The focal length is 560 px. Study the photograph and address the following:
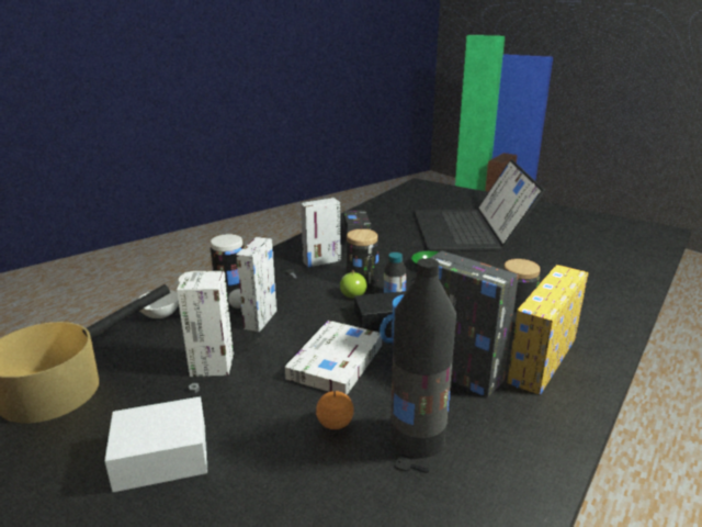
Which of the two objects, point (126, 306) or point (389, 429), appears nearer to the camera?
point (389, 429)

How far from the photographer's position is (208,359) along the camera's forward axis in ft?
3.405

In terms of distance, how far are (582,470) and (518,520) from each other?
0.150m

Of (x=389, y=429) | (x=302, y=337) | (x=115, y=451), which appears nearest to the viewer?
(x=115, y=451)

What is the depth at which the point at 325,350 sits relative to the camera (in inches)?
42.41

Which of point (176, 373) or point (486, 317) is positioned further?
point (176, 373)

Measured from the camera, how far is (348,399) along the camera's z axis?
91.6 centimetres

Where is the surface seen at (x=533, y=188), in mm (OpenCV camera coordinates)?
(501, -206, 1545)

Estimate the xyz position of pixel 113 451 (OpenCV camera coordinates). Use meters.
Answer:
(-0.336, 0.266, 0.795)

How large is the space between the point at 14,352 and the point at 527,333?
0.919 metres

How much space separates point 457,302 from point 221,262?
0.631 metres

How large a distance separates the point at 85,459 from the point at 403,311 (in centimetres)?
54.1

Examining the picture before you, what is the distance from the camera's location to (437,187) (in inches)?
82.70

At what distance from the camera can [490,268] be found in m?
0.961

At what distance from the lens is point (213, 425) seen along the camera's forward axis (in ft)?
3.057

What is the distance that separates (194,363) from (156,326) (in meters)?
0.223

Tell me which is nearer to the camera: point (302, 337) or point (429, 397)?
point (429, 397)

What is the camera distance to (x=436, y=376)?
2.628 ft

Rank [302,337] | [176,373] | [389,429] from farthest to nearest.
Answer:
[302,337], [176,373], [389,429]

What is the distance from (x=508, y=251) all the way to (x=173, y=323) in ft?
2.967

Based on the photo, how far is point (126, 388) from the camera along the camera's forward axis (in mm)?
1022

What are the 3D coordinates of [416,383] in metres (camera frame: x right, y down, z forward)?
(0.094, 0.172, 0.806)

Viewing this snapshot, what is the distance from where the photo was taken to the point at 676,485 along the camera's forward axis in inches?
77.34
